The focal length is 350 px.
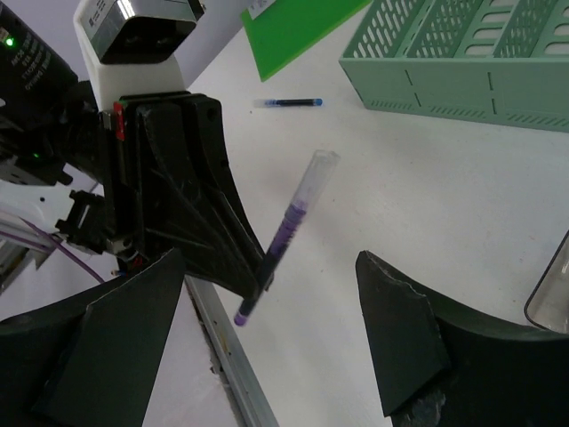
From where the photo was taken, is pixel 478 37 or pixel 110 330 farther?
pixel 478 37

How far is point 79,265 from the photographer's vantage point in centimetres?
70.3

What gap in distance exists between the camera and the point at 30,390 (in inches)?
2.39

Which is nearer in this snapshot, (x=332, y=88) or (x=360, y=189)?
(x=360, y=189)

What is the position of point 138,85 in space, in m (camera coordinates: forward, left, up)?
(0.196, 0.083, 0.075)

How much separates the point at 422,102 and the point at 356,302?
23.2cm

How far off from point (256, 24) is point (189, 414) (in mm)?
707

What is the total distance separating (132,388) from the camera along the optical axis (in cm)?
9.6

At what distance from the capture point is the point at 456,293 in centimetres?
31.3

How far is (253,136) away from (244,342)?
324mm

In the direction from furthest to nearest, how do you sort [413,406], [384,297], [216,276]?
1. [216,276]
2. [384,297]
3. [413,406]

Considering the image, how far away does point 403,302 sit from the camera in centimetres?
9.1

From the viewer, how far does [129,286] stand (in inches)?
3.87

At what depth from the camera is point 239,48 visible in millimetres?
722

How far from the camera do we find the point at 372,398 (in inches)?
12.41

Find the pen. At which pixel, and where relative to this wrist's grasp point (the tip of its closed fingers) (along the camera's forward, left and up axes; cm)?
[296, 209], offset (2.4, -1.2, 2.1)

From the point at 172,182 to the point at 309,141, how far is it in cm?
33.0

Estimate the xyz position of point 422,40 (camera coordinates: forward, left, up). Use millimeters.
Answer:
(362, -145, 187)
